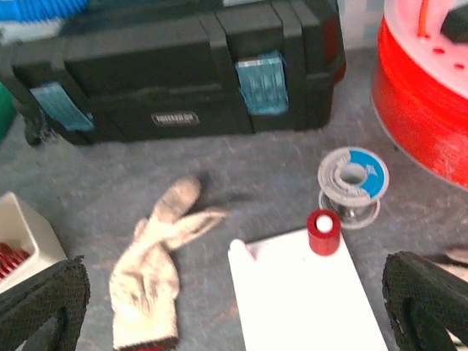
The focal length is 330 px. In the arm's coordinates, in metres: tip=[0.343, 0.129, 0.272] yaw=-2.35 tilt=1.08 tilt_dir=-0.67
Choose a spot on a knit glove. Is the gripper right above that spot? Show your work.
Knit glove: pixel (144, 282)
Spot straight below the gripper: (285, 348)
Gap right in the image ≈ -0.142 m
Gap up in the image ≈ 0.062 m
Image right, in the arm's axes = (cos(yaw), sin(yaw)) = (cos(-2.35), sin(-2.35)) = (-0.703, -0.711)
Image up, in the arm's axes = (-sin(yaw), cos(yaw)) = (0.711, -0.703)
Move = gap right × image right + gap up × image up = -0.142 × (-0.703, -0.711) + 0.062 × (0.711, -0.703) = (0.144, 0.057) m
Target = tip + move = (0.343, 0.129) + (0.144, 0.057) = (0.487, 0.186) m
Distance to move = √(0.144² + 0.057²) = 0.155 m
Lined up (within 0.02 m)? 0.155 ≥ 0.02, so no
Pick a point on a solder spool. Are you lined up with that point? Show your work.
Solder spool: pixel (352, 174)
Spot straight below the gripper: (285, 348)
Gap right in the image ≈ 0.082 m
Gap up in the image ≈ 0.143 m
Image right, in the arm's axes = (cos(yaw), sin(yaw)) = (cos(-2.35), sin(-2.35)) = (-0.703, -0.711)
Image up, in the arm's axes = (-sin(yaw), cos(yaw)) = (0.711, -0.703)
Move = gap right × image right + gap up × image up = 0.082 × (-0.703, -0.711) + 0.143 × (0.711, -0.703) = (0.044, -0.159) m
Target = tip + move = (0.343, 0.129) + (0.044, -0.159) = (0.387, -0.030) m
Distance to move = √(0.044² + (-0.159)²) = 0.165 m
Lined up (within 0.02 m)? 0.165 ≥ 0.02, so no
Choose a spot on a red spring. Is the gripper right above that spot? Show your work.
Red spring: pixel (10, 258)
Spot straight below the gripper: (285, 348)
Gap right in the image ≈ -0.325 m
Gap up in the image ≈ 0.099 m
Image right, in the arm's axes = (cos(yaw), sin(yaw)) = (cos(-2.35), sin(-2.35)) = (-0.703, -0.711)
Image up, in the arm's axes = (-sin(yaw), cos(yaw)) = (0.711, -0.703)
Move = gap right × image right + gap up × image up = -0.325 × (-0.703, -0.711) + 0.099 × (0.711, -0.703) = (0.299, 0.161) m
Target = tip + move = (0.343, 0.129) + (0.299, 0.161) = (0.642, 0.290) m
Distance to move = √(0.299² + 0.161²) = 0.340 m
Lined up (within 0.02 m)? 0.340 ≥ 0.02, so no
